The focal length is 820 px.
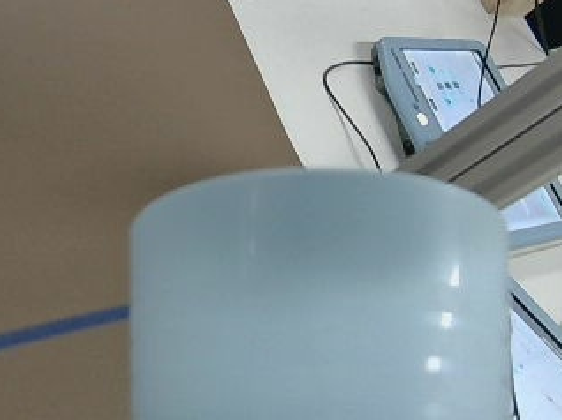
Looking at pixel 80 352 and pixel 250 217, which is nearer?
pixel 250 217

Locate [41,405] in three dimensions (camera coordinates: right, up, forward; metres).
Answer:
(-0.145, -0.118, 0.495)

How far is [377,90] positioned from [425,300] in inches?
35.37

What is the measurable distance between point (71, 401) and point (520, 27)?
1.002 meters

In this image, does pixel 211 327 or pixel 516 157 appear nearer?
pixel 211 327

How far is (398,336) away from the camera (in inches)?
4.67

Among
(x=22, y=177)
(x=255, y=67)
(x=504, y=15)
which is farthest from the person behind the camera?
(x=504, y=15)

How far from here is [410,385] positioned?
11.8 centimetres

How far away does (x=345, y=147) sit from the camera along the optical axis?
91.8cm

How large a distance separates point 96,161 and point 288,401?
50.3 centimetres

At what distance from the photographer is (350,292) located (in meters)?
0.118

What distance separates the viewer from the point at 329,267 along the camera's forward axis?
118 millimetres

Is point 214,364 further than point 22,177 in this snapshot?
No

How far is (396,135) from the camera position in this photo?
0.980 metres

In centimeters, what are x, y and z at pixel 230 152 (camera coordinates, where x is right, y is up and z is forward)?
(-4.2, 4.8, 67.4)

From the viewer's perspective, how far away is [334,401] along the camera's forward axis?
0.379 ft

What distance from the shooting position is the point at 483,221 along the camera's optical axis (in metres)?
0.133

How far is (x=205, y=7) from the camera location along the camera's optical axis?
2.422 feet

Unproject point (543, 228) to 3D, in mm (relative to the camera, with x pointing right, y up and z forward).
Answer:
(315, -22, 1000)

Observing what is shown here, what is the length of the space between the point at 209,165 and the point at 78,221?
0.130 m

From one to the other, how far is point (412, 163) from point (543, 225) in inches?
18.94

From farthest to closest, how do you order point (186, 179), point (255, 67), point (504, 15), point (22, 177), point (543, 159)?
point (504, 15) > point (255, 67) > point (186, 179) > point (22, 177) > point (543, 159)

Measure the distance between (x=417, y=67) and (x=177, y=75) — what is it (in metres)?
0.427
